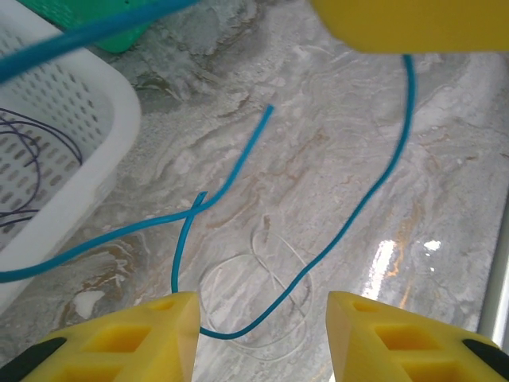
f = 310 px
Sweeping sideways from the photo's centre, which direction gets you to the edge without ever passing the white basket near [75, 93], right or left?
Right

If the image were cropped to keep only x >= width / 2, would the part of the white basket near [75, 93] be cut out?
Yes

